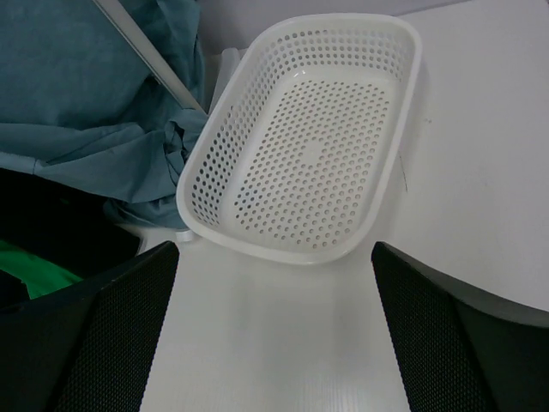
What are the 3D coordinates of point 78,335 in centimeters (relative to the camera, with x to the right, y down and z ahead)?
(-4.8, 3.1, 8.0)

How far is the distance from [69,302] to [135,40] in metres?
0.386

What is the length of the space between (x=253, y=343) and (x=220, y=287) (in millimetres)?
84

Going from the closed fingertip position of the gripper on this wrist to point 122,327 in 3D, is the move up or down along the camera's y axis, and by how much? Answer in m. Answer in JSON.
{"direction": "down", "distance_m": 0.019}

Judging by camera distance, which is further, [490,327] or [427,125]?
[427,125]

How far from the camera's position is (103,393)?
0.091m

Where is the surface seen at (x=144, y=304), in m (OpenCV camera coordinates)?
(-0.047, 0.034, 0.118)

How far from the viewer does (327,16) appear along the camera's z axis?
459 millimetres

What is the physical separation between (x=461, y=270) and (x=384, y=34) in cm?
31.3

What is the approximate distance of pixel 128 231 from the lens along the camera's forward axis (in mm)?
509

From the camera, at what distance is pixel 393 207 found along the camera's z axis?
40.4 cm

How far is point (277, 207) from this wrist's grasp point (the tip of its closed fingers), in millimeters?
300

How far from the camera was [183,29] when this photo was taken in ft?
1.569

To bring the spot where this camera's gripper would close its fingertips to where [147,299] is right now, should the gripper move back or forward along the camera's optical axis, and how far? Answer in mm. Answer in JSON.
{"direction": "back", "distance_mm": 29}

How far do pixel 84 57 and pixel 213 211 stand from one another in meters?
0.231

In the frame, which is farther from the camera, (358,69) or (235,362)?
(358,69)

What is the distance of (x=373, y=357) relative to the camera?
342mm

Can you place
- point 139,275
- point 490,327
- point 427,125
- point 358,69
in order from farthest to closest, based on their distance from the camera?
point 358,69 → point 427,125 → point 139,275 → point 490,327

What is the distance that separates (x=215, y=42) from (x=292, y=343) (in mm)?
569

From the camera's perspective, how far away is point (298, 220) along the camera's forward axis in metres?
0.434

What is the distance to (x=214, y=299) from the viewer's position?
0.422 m

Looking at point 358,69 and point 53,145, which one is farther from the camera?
point 358,69

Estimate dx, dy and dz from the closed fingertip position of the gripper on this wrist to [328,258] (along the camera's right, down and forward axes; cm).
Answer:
(4.7, 2.9, 15.7)

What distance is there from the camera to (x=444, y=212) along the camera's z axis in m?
0.385

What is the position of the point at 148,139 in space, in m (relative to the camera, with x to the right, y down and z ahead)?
(-0.182, -0.097, 0.469)

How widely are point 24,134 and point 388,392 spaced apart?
45.8 cm

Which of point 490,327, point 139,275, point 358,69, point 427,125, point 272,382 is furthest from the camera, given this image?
point 358,69
